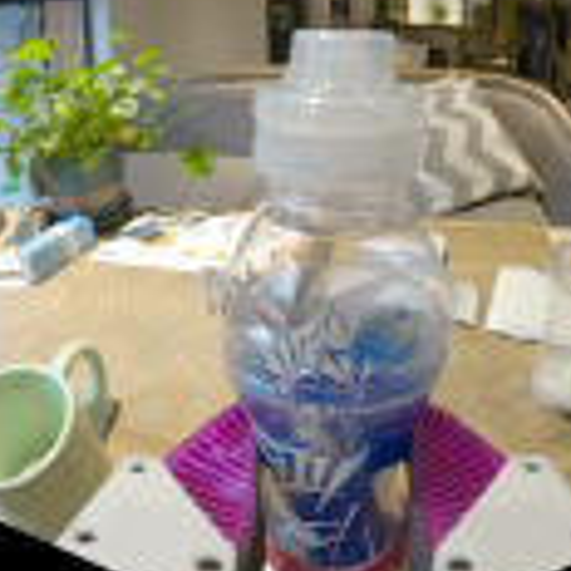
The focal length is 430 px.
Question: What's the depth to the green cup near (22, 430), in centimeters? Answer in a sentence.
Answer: Along the camera's viewing axis, the green cup near (22, 430) is 24.6 cm out.

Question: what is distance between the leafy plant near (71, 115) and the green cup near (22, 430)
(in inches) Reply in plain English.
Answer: Straight-line distance, the leafy plant near (71, 115) to the green cup near (22, 430): 16.2 in.

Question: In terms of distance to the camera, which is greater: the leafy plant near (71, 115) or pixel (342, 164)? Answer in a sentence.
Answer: Between the leafy plant near (71, 115) and pixel (342, 164), the more distant from the lens is the leafy plant near (71, 115).

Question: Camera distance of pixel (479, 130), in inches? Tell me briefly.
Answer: Pixel (479, 130) appears at a camera distance of 42.5 in.

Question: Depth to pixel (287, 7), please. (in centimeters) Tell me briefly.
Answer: The z-distance from the camera to pixel (287, 7) is 369.7 cm.

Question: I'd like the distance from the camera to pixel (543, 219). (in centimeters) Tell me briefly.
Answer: Measured from the camera, pixel (543, 219) is 98.3 cm away.

